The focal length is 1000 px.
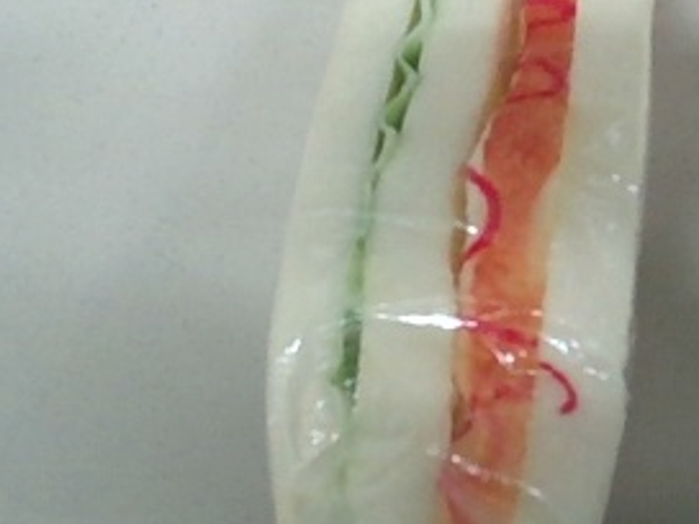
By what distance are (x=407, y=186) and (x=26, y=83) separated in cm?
11.9

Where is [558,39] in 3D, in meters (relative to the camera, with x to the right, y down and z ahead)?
(0.032, -0.034, 0.149)

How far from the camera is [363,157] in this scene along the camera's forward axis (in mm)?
143

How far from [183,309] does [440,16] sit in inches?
4.24

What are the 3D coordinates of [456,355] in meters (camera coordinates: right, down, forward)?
(0.014, 0.012, 0.126)

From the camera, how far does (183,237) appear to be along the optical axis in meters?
0.229

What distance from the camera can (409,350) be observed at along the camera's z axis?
0.127 metres

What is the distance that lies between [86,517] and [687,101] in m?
0.180

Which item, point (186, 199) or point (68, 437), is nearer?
point (186, 199)

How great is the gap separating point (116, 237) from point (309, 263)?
109 millimetres

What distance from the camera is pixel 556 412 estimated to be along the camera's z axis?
12.3 cm

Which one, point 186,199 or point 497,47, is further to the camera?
point 186,199

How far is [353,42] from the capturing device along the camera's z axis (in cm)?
15.6

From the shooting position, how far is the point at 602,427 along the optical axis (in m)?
0.123

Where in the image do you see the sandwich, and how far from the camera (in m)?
[463,294], 0.129 m

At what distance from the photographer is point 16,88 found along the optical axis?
0.228 m

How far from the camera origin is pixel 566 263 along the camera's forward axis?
0.130m

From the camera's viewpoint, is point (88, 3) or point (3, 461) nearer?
point (88, 3)
